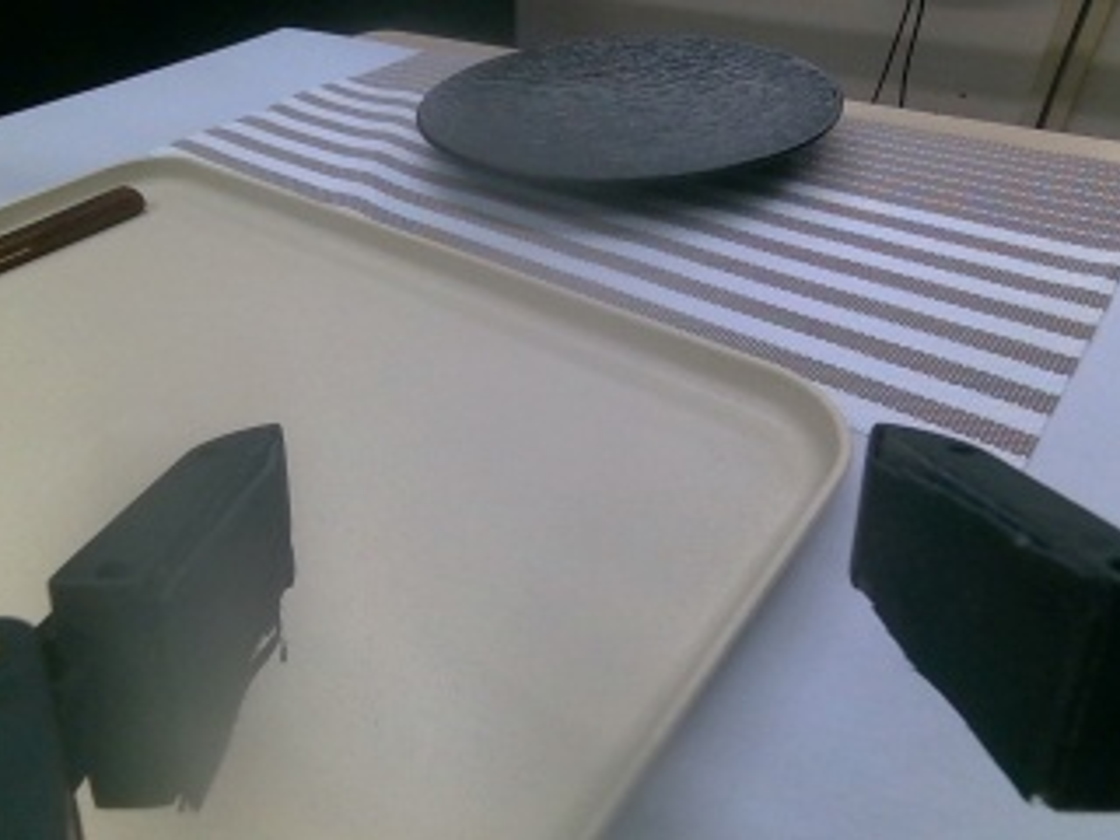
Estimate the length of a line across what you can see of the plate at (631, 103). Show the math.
Real span ≈ 20.0 cm
Edges: (417, 119), (841, 102)
Apparent span = sqrt((841 - 417)^2 + (119 - 102)^2) = 424 px
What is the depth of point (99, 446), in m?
0.231
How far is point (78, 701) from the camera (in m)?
0.066
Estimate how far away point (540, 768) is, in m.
0.146
